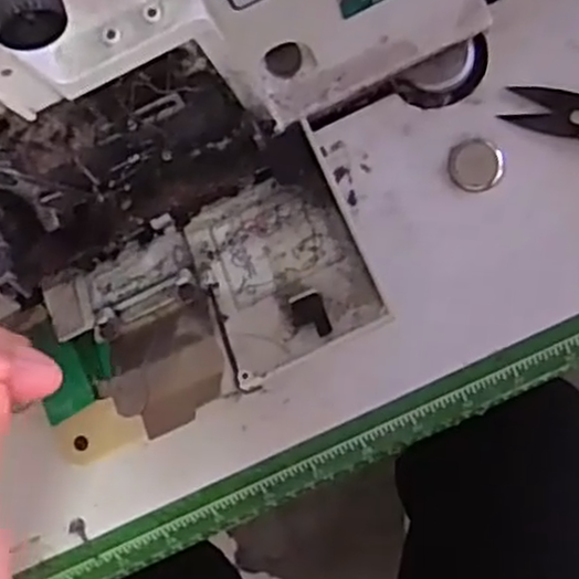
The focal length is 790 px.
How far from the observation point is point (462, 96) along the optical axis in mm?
360

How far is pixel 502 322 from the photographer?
34.8 cm

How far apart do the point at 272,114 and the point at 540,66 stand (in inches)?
4.83

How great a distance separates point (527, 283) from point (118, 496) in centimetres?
20.9

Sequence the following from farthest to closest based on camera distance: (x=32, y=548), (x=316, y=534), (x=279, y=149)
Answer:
(x=316, y=534) > (x=32, y=548) > (x=279, y=149)

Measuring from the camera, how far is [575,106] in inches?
13.61

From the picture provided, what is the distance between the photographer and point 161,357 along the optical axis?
328 mm

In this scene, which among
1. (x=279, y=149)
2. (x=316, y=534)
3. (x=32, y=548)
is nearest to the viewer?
(x=279, y=149)

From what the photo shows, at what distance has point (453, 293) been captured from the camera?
35.3 centimetres

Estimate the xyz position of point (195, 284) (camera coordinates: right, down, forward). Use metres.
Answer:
(-0.040, -0.002, 0.343)

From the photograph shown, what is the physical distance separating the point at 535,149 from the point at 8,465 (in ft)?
0.918

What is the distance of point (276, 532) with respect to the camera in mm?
1112

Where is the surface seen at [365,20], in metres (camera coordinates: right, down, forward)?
(0.034, -0.118, 0.351)

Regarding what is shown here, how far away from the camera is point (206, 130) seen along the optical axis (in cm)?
34.0

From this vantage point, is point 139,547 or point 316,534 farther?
point 316,534

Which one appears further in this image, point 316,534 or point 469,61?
point 316,534

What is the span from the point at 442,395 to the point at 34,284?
189mm

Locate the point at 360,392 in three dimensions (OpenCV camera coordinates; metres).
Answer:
(0.032, 0.046, 0.355)

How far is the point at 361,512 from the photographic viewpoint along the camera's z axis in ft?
3.487

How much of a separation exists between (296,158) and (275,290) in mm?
56

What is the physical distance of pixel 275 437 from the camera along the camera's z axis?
0.357 meters

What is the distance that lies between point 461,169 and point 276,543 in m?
0.861
